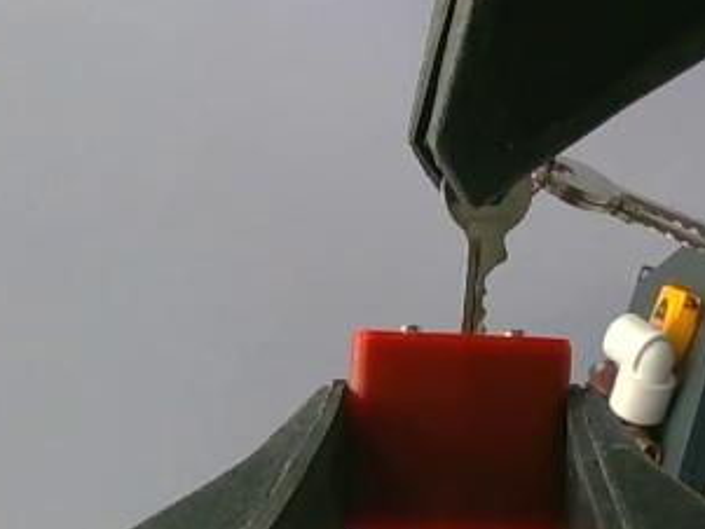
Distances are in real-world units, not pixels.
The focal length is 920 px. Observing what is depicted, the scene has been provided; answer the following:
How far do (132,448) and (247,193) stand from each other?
23.8cm

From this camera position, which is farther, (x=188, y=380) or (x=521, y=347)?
(x=188, y=380)

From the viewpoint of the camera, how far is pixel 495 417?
0.134 m

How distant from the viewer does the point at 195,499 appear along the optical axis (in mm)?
100

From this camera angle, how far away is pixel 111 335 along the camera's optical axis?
789 mm

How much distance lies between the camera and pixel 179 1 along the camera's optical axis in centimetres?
88.8

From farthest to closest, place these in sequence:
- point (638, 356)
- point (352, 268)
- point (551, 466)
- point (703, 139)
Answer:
point (703, 139) → point (352, 268) → point (638, 356) → point (551, 466)

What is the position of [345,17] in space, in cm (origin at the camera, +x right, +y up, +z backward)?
(-0.4, 23.8, -90.5)

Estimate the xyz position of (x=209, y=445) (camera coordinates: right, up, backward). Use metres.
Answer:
(-0.114, -0.149, -0.773)

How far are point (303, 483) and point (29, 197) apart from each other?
760 mm

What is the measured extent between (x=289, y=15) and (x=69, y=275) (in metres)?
0.316

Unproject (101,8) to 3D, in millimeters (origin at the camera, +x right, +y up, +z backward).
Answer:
(-220, 230, -875)

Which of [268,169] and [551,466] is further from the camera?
[268,169]

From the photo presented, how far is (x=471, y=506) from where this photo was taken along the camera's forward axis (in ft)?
0.435

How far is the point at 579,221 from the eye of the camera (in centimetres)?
87.0

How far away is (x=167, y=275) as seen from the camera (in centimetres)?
80.9

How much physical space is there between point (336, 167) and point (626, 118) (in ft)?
1.000

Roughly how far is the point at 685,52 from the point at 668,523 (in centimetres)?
7.8

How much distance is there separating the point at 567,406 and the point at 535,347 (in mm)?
10

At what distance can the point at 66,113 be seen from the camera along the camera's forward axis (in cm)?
84.2

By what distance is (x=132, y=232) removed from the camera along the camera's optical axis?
2.678 ft

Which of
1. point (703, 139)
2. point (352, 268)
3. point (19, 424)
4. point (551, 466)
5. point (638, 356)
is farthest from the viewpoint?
point (703, 139)

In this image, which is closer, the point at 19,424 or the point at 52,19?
the point at 19,424
